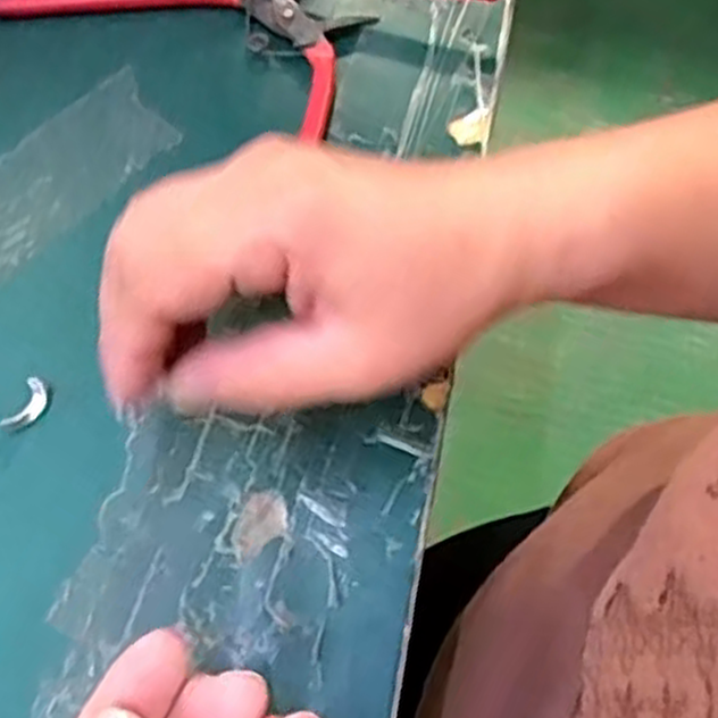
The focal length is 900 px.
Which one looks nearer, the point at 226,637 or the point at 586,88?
the point at 226,637

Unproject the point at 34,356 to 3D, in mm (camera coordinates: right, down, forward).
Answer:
(-106, -1, 295)

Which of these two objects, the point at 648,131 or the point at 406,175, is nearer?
the point at 406,175

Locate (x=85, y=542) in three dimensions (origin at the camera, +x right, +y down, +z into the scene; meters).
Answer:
(-0.081, 0.054, 0.271)

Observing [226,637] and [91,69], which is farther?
[91,69]

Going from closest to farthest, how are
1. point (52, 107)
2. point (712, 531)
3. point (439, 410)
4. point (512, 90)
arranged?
point (712, 531), point (439, 410), point (52, 107), point (512, 90)

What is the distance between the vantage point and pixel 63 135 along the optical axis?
13.27 inches

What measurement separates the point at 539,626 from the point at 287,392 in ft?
0.461

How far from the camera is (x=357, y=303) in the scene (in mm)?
219

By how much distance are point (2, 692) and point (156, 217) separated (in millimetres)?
140

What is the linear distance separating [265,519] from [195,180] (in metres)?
0.104

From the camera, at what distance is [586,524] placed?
353 mm

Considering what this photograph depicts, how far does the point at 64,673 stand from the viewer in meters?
0.256

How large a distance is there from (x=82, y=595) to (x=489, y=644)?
0.160 metres

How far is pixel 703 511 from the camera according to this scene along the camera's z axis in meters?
0.208

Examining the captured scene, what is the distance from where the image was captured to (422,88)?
350 mm

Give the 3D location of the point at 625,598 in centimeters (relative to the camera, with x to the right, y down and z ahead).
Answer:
(6.4, 5.7, 21.6)

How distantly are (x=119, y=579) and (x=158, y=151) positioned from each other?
6.23 inches

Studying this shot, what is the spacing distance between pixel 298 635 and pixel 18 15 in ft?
0.878

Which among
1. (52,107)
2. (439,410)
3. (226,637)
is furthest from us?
(52,107)

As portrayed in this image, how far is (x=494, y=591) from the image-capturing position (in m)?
0.380

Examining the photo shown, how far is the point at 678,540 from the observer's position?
209 millimetres

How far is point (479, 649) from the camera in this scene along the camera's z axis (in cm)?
35.4
